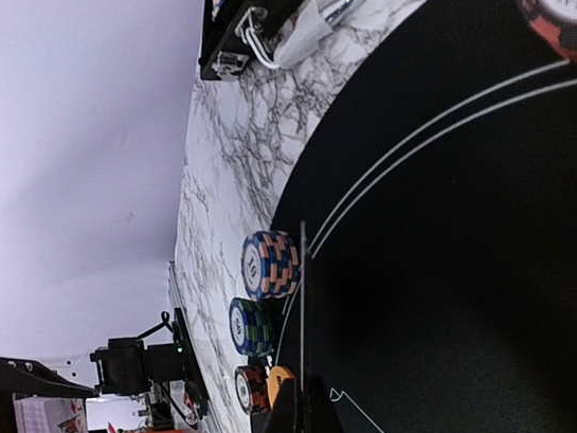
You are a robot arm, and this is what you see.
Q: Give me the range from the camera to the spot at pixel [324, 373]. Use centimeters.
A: 17.9 cm
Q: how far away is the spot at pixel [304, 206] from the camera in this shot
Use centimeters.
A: 19.9 cm
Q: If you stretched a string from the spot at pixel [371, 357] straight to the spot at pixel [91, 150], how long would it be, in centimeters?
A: 55.6 cm
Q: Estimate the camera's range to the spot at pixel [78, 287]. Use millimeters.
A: 667 mm
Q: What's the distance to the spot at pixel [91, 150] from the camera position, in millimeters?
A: 536 mm
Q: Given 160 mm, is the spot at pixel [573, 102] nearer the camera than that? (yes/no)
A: Yes
